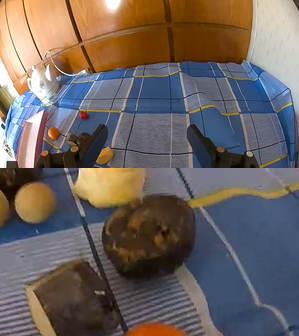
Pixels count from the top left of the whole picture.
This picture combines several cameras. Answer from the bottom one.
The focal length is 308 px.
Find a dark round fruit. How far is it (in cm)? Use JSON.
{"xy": [148, 236], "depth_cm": 14.3}
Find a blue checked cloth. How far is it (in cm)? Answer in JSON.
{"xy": [285, 255], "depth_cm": 18.3}
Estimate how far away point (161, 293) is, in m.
0.157
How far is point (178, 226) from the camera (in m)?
0.144
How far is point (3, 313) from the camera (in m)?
0.138
